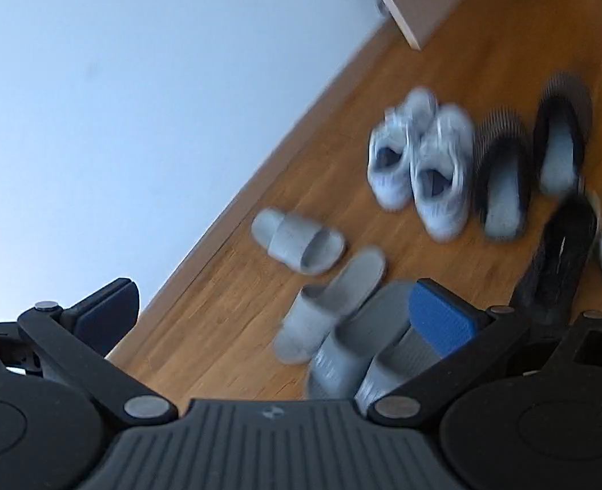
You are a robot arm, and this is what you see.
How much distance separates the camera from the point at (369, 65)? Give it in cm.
89
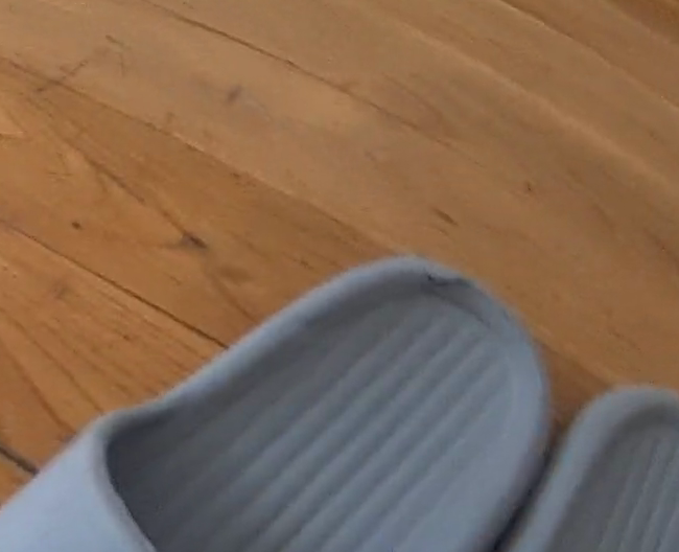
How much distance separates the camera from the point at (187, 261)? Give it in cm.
25
